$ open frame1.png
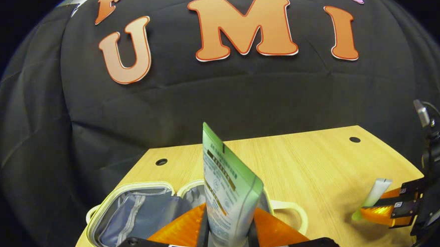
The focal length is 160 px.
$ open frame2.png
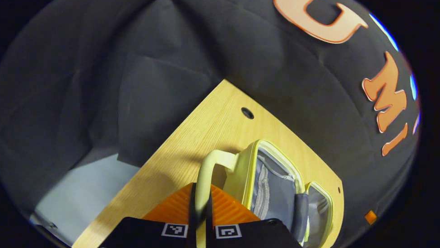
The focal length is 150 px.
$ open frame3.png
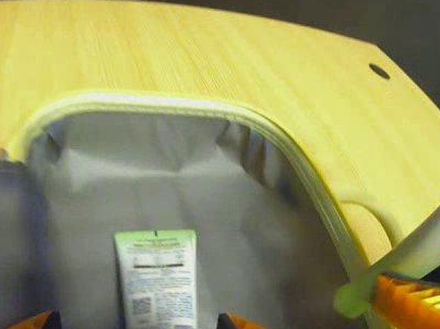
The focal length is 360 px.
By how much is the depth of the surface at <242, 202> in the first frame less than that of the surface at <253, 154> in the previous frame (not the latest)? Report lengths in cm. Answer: 14.5
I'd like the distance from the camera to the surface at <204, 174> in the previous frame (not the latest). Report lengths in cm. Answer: 13.8
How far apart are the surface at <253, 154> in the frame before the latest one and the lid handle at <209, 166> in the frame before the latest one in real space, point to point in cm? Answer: 9.2
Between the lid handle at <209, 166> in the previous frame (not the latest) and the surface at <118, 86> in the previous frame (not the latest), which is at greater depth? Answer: surface at <118, 86> in the previous frame (not the latest)
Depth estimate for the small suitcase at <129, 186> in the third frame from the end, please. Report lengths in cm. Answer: 38.9
